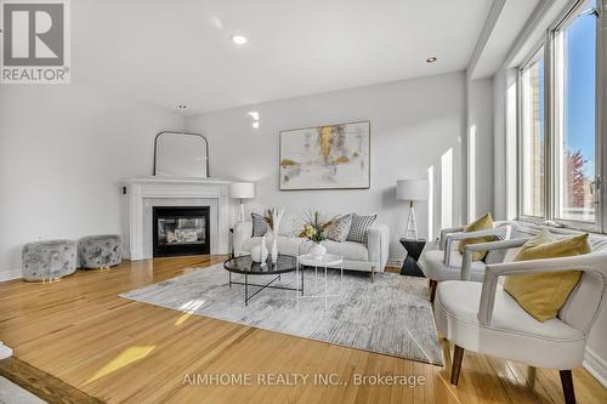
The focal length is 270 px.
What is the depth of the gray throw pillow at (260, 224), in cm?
423.0
